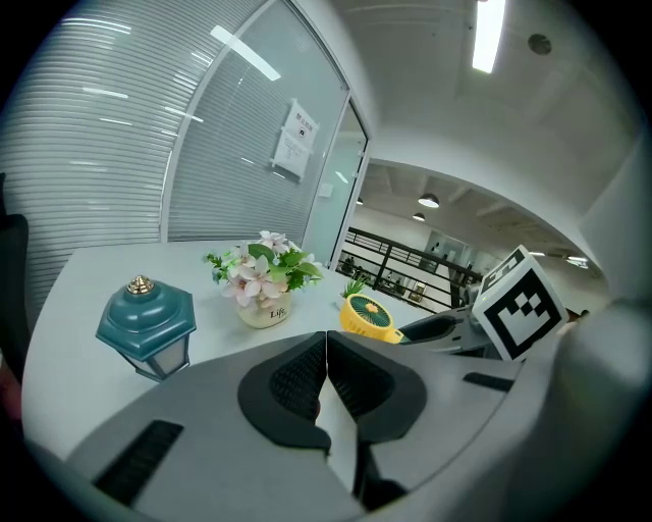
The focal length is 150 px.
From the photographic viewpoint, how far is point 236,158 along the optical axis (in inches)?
25.71

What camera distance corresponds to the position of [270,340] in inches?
11.05

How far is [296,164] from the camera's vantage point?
1.01m

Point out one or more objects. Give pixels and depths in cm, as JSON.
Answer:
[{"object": "fan", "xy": [371, 317], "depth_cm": 19.8}]

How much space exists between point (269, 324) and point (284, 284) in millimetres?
100

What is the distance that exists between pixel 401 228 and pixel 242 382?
4.93 m

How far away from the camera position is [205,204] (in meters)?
0.61

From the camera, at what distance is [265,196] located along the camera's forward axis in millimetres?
914

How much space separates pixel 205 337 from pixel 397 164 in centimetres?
267.4

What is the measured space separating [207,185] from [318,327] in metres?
0.79

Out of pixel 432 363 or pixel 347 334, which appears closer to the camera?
pixel 432 363

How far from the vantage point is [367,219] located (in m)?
4.61

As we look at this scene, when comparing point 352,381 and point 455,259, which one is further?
point 455,259

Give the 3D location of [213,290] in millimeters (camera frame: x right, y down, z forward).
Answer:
(-297, 84, 357)

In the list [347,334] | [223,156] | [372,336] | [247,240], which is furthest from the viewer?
[247,240]

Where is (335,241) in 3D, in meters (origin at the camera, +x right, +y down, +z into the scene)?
(0.179, -0.274, 2.354)

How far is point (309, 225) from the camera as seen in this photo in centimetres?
144.3

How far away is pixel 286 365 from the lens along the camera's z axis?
2.43 inches
